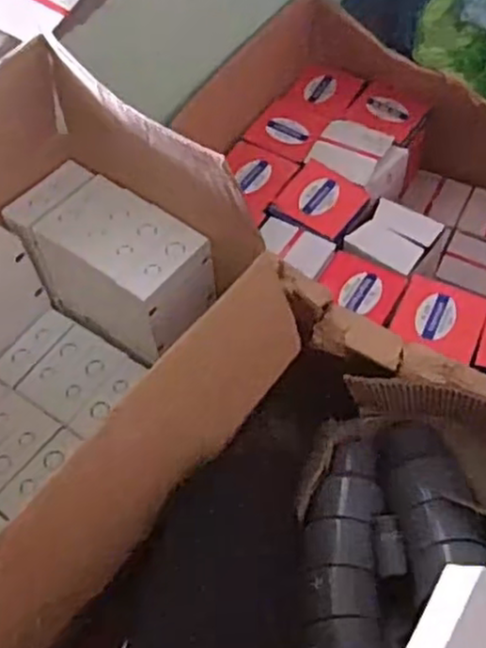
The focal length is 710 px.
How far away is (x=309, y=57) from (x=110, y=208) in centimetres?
64.3

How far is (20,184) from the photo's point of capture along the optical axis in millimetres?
805

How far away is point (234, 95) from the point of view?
44.93 inches

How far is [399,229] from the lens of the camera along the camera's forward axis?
1.07 metres

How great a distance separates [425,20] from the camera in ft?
4.00

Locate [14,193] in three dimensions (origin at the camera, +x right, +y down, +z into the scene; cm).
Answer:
(-25.3, -14.8, 80.4)

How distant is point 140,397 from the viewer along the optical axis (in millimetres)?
641

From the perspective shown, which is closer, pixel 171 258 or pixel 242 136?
pixel 171 258

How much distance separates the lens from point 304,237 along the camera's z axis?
1.07m

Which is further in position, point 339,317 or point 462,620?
point 339,317

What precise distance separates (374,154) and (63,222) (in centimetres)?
57.8

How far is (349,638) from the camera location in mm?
792

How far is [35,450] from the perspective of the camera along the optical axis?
79.1 centimetres

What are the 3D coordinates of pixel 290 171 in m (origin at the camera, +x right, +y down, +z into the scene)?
(0.078, -0.251, 1.140)

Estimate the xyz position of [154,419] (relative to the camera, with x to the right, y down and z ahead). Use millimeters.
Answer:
(-78, 84, 657)

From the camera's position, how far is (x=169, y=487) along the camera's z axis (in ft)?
2.25

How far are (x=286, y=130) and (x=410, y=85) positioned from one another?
0.25 m

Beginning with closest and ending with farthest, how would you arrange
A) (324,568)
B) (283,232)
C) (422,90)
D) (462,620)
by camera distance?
(462,620)
(324,568)
(283,232)
(422,90)

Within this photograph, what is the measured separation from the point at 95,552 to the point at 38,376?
10.65 inches

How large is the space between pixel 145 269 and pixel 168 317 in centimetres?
5.8

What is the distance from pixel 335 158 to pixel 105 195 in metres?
0.49

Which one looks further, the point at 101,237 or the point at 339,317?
the point at 339,317

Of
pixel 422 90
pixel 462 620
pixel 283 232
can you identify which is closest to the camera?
pixel 462 620
